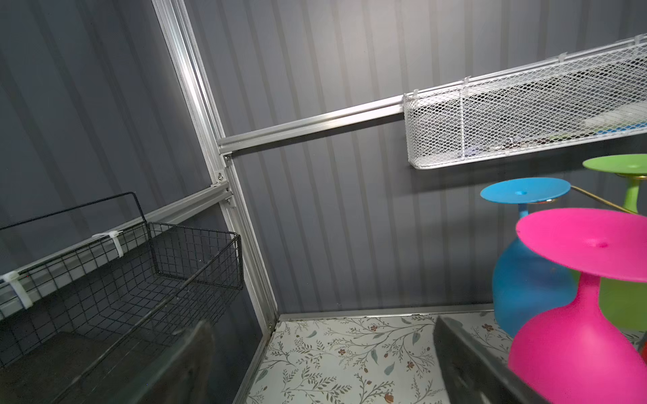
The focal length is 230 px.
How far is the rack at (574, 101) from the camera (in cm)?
35.8
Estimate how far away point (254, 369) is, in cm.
51.5
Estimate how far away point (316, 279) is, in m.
0.627
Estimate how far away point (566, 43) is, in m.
0.385
